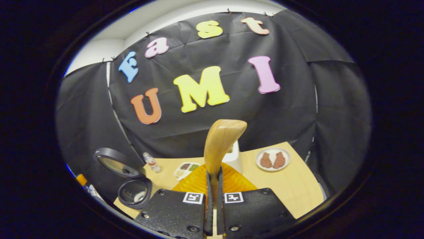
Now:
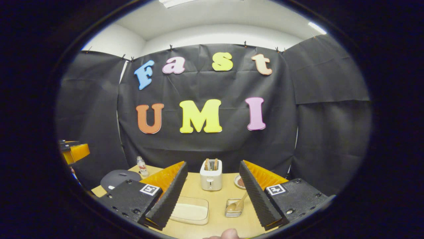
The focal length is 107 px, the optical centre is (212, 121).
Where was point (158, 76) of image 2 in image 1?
[143, 62]
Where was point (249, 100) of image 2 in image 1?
[253, 59]
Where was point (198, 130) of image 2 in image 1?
[202, 105]
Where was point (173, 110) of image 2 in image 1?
[168, 91]
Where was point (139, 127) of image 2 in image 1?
[140, 120]
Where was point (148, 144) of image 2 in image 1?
[154, 135]
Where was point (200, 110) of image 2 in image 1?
[198, 82]
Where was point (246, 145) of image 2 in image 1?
[262, 113]
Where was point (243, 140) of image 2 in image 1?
[257, 106]
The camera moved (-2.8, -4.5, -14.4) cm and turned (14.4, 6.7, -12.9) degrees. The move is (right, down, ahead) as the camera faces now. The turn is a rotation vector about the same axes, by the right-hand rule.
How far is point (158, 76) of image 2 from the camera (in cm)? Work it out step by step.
Match in image 1: (143, 62)
Lens distortion: too large to triangulate
Depth ~ 89.9 cm
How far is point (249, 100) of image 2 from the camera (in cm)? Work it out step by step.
Match in image 1: (253, 59)
Lens distortion: too large to triangulate
Depth ~ 88.4 cm
